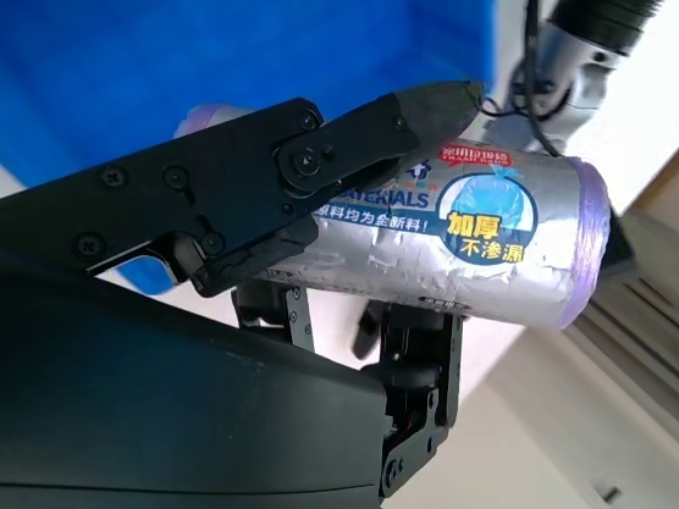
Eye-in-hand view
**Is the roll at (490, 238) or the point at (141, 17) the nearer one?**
roll at (490, 238)

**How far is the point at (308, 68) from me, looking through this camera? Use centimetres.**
32.4

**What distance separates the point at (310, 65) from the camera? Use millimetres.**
324

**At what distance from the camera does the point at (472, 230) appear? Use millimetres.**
103

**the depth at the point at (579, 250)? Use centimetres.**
10.6

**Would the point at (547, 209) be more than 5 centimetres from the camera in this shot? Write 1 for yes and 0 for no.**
1

